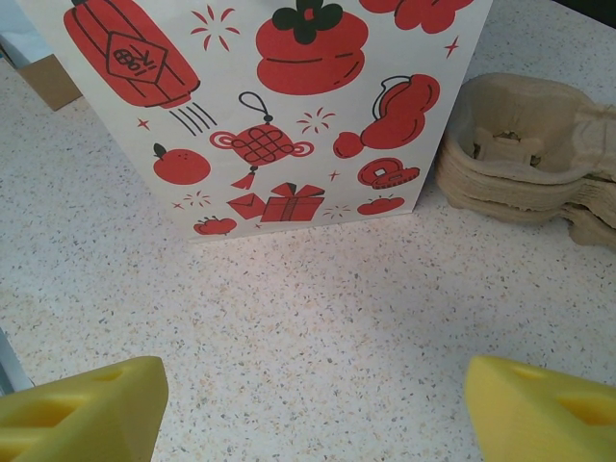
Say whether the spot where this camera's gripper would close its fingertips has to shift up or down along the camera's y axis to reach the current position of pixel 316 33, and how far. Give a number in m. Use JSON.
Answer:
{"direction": "up", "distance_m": 0.130}

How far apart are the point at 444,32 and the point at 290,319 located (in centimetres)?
22.8

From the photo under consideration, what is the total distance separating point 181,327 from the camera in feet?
1.031

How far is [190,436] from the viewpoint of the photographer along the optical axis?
0.278m

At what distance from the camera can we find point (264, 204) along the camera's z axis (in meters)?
0.300

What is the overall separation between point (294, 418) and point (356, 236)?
0.159m

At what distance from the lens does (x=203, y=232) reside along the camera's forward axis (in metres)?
0.328

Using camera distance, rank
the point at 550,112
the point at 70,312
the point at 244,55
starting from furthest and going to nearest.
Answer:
the point at 70,312 > the point at 550,112 > the point at 244,55

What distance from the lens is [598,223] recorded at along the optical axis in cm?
27.4

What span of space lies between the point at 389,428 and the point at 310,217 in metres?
0.177

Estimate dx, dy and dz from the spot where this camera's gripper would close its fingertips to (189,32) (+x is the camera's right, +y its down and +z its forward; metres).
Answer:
(-0.055, -0.126, 0.075)

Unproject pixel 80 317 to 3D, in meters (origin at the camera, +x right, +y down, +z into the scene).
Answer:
(-0.198, 0.071, 0.322)

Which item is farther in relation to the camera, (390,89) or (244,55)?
(390,89)

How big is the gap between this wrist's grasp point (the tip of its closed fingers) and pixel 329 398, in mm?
212

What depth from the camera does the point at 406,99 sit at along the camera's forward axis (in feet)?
0.731

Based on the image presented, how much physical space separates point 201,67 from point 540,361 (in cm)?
31.1

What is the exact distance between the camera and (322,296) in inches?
12.60

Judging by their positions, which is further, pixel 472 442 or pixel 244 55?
pixel 472 442

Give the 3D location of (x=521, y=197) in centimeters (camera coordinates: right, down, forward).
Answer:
(15.2, -2.7, 26.8)

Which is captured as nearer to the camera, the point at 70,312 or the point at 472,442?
the point at 472,442

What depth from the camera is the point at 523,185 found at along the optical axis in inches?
10.23

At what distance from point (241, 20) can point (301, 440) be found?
0.268m

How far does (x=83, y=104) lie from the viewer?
436 mm

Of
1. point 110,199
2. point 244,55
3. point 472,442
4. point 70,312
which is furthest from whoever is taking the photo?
point 110,199

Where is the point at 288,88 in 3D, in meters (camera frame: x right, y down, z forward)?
(-0.011, -0.079, 0.202)

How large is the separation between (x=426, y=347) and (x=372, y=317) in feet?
0.160

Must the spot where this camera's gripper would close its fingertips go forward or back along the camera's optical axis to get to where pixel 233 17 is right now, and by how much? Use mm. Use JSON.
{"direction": "forward", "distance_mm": 71}
